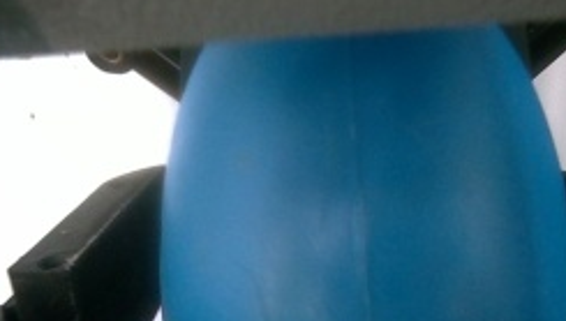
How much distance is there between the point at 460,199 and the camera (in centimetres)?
6.2

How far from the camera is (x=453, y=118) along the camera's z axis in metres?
0.063

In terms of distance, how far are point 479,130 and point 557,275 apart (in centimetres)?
2.3

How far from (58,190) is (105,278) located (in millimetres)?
241

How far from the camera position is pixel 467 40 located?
0.213ft

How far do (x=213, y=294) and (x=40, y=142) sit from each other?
257 mm

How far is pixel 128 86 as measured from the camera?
10.61 inches

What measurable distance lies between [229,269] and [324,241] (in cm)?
1.3

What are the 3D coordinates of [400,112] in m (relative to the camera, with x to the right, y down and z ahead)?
(0.015, -0.006, 0.063)

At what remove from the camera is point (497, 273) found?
0.202 feet

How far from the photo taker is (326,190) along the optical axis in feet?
0.207

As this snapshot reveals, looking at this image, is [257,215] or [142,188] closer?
[257,215]

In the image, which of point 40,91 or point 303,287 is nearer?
point 303,287

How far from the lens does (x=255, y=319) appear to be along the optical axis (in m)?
0.063

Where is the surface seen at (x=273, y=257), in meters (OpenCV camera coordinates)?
(-0.001, 0.012, 0.063)

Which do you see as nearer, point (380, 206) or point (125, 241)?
point (380, 206)

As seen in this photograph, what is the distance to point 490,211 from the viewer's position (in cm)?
6.2

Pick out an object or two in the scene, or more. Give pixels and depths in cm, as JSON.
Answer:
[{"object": "bulb", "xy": [363, 190], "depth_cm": 6.2}]
